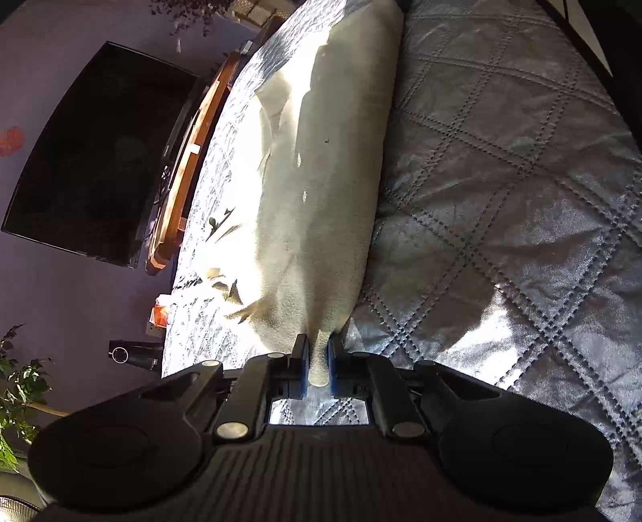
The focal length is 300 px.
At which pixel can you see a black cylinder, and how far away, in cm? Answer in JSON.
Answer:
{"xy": [120, 353], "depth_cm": 94.7}

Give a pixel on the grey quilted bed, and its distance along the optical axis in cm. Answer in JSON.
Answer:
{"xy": [501, 180], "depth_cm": 10.6}

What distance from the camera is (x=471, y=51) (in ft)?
0.409

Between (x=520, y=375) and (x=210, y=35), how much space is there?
95.84 inches

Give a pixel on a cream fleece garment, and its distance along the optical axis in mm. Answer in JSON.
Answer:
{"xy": [321, 192], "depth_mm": 165}

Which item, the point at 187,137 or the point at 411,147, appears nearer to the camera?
the point at 411,147

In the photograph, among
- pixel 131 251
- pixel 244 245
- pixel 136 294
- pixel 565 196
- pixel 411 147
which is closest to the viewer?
pixel 565 196

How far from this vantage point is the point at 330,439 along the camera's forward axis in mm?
57

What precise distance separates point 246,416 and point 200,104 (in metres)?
1.606

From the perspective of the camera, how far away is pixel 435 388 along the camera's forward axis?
3.03 inches

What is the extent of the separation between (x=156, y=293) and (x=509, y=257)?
4.604 feet

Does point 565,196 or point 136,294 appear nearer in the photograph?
point 565,196

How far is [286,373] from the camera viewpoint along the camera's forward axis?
10.3 cm

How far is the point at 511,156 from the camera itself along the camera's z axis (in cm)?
10.3

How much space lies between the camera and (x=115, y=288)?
3.635ft

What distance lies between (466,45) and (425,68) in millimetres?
34

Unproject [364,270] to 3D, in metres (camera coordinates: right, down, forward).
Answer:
(0.024, -0.002, 0.158)

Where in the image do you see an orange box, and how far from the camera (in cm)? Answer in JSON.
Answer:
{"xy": [160, 313], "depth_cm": 103.6}

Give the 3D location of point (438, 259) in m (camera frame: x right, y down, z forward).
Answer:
(0.053, -0.006, 0.126)

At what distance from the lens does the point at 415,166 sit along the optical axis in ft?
0.484

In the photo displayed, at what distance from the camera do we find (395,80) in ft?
0.564
